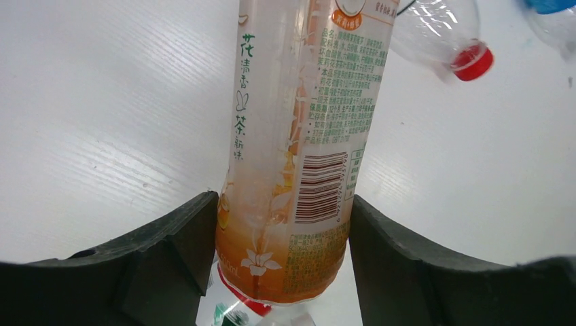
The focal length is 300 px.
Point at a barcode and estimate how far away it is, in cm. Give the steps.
Position in the image: (322, 168)
Edges: (316, 222), (325, 155)
Span in pixels = sqrt((325 - 316)^2 + (222 - 155)^2) = 68 px
Real span: about 2.6 cm
Depth = focal length * real span / span in pixels = 300 * 2.6 / 68 = 11.5 cm
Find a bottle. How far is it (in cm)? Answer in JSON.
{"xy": [437, 28], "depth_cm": 24.1}
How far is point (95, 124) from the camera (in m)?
0.229
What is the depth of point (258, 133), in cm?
10.2
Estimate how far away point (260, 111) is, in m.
0.100
